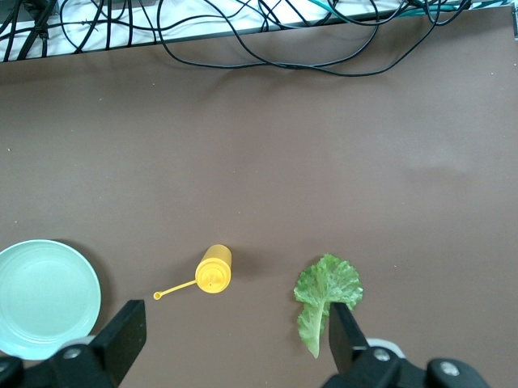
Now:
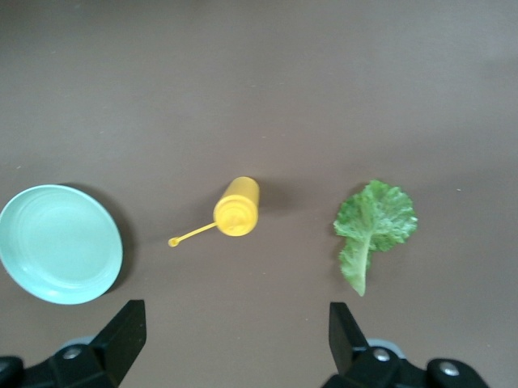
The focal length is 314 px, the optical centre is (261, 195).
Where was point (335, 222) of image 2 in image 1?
[295, 289]
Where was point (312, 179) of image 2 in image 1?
[277, 250]
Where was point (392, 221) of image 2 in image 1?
[342, 290]
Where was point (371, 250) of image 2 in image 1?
[324, 315]
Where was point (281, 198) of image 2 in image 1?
[250, 265]
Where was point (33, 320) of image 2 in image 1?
out of view
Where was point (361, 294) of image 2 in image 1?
[315, 356]
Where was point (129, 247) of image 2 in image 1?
[106, 303]
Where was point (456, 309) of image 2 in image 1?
hidden
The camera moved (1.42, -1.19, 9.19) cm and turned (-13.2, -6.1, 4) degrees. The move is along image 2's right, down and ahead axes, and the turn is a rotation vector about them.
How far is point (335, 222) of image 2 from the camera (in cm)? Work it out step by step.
Match in image 1: (295, 289)
Lens distortion: small
Without the rotation = (295, 289) rotated by (13.2, 6.1, -4) degrees = (331, 211)
Parallax in y = 211 - 222 = -11 px
Pixels from centre = 211 - 195 = 16 px
Depth = (focal length * move down - pixels from centre * move ahead) / parallax = (314 * (-1.19) - 16 * 9.19) / (-11) = (-373.66 - 147.04) / (-11) = -520.7 / (-11) = 47.3 cm
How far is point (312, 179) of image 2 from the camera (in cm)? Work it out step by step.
Match in image 1: (277, 250)
Lens distortion: small
Without the rotation = (277, 250) rotated by (13.2, 6.1, -4) degrees = (312, 175)
Parallax in y = 175 - 179 = -4 px, too small to triangulate
Estimated depth ~ 47.7 cm
